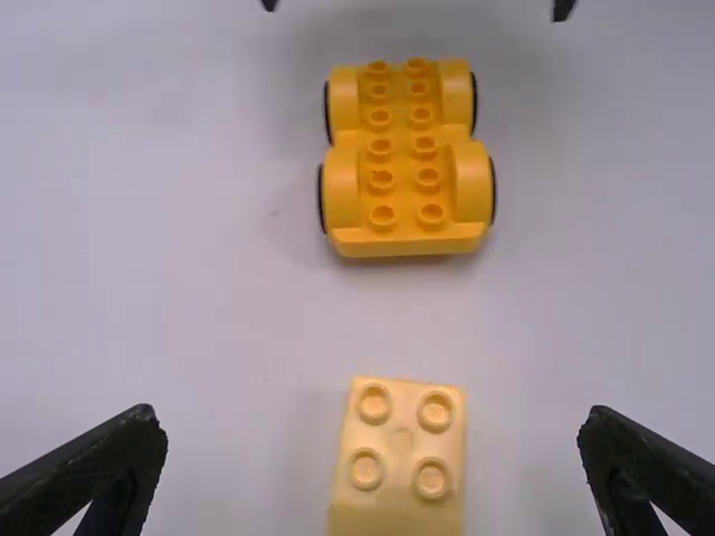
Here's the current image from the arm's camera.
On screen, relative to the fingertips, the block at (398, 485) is lower.
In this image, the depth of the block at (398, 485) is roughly 10.5 centimeters.
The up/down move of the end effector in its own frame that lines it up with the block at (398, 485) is 1.9 centimeters down.
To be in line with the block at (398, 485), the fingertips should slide 0.7 centimeters right.
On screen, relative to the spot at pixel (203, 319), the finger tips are lower.
